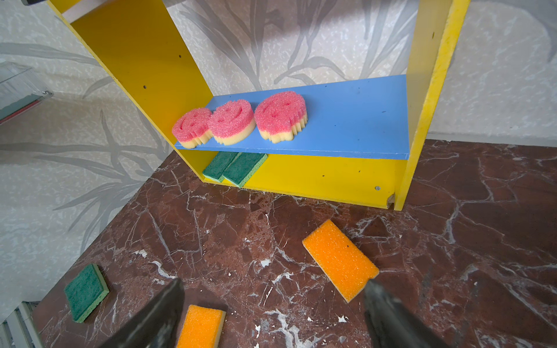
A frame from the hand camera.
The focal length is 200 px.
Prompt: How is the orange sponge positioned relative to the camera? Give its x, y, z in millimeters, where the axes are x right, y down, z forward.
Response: [119, 135, 338]

